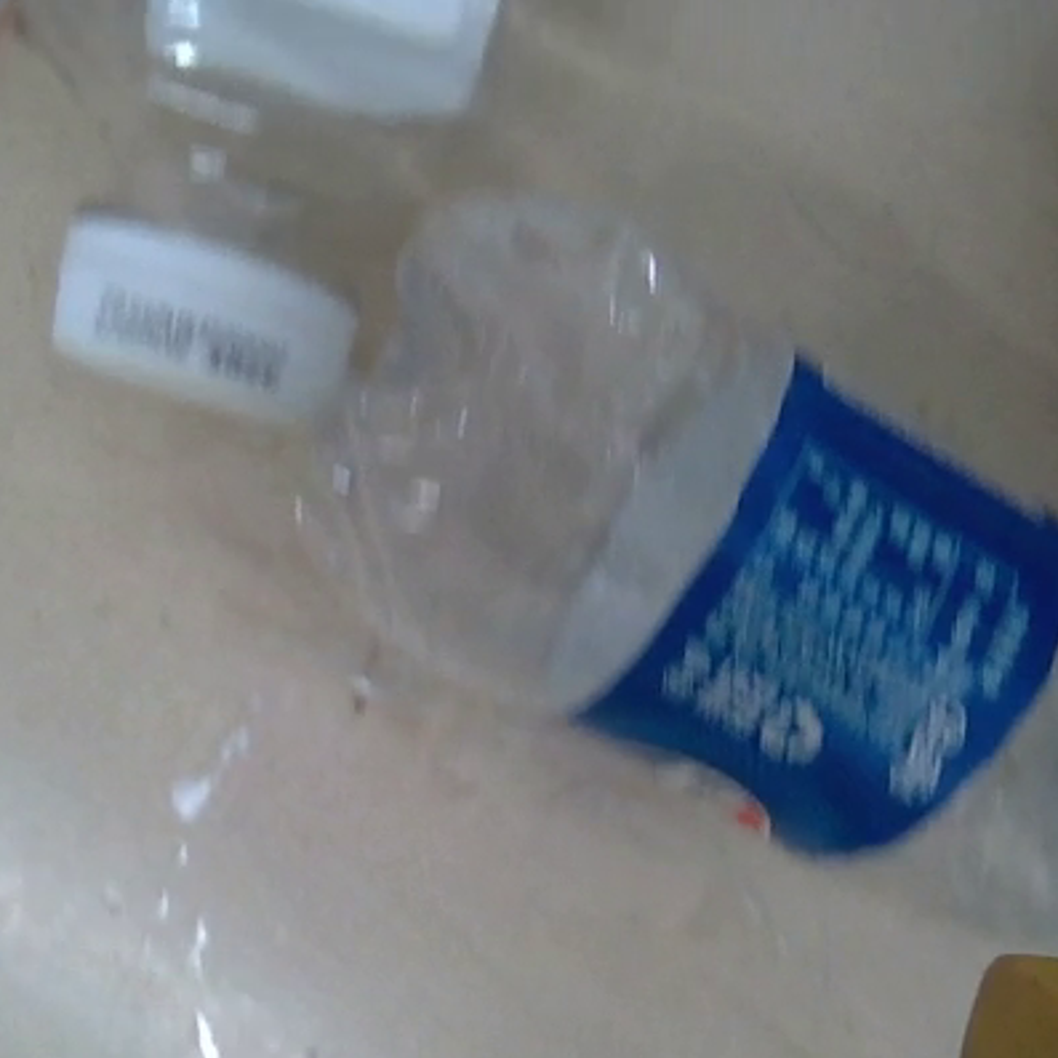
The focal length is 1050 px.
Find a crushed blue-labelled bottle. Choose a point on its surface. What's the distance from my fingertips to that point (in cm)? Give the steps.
Where the fingertips would meet: at (441, 1003), depth ≈ 9.4 cm
Crushed blue-labelled bottle: at (603, 505), depth ≈ 11.8 cm
Forward = object depth - fingertip depth = 11.8 - 9.4 = 2.4 cm
Right of the fingertips ≈ 1.8 cm
Down from the fingertips ≈ -4.7 cm
Total distance = √(forward² + right² + down²) = √(2.4² + 1.8² + (-4.7)²) = 5.6 cm
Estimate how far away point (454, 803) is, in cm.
17.8
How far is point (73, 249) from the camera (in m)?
0.134
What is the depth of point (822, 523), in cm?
11.6
